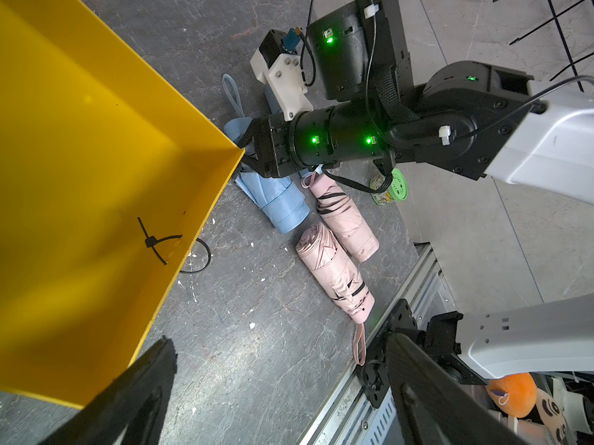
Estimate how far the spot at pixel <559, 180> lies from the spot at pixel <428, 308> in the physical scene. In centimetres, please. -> 51 cm
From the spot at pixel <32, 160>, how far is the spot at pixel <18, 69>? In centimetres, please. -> 6 cm
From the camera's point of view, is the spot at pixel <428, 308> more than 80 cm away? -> no
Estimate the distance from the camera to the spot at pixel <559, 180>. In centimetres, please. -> 19 cm
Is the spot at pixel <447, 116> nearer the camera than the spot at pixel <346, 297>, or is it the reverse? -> the spot at pixel <447, 116>
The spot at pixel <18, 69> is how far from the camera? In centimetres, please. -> 17 cm
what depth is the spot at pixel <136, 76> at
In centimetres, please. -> 18 cm
